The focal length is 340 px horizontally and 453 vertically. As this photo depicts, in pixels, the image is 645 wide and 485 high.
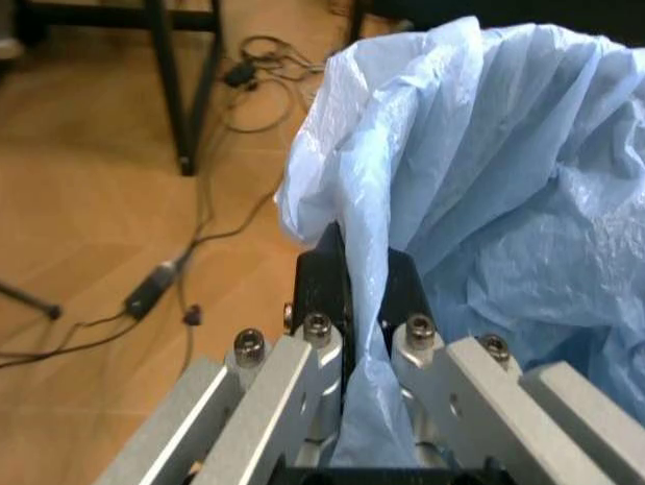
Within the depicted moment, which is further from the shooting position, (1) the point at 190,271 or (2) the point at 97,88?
(2) the point at 97,88

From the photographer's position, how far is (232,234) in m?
1.111

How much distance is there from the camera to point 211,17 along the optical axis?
159.9 centimetres

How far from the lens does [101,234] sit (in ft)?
3.530

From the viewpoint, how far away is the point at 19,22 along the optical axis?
1547mm

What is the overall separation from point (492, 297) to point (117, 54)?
77.01 inches

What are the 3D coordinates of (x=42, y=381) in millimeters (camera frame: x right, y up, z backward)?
(-699, -259, -832)

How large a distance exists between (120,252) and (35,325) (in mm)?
249

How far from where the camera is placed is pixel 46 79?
1.493m

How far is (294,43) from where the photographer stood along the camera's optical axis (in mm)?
1829

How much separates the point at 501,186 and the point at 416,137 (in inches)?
2.48

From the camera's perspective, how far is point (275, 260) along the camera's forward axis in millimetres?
1069

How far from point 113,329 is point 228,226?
398 millimetres

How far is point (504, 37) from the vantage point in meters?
0.138

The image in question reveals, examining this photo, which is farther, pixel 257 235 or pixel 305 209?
pixel 257 235

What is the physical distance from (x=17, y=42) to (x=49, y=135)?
15.97 inches

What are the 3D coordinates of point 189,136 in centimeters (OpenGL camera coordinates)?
(-46.0, 27.5, -115.8)

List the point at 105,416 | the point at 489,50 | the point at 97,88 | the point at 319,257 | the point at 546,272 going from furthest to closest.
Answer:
the point at 97,88 > the point at 105,416 > the point at 546,272 > the point at 489,50 > the point at 319,257

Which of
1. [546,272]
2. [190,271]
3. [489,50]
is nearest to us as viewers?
[489,50]

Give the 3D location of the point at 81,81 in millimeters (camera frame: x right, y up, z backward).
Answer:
(-1080, 540, -1498)

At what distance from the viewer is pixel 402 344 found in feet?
0.287

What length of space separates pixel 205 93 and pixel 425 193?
145.5 centimetres

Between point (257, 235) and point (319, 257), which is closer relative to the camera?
point (319, 257)
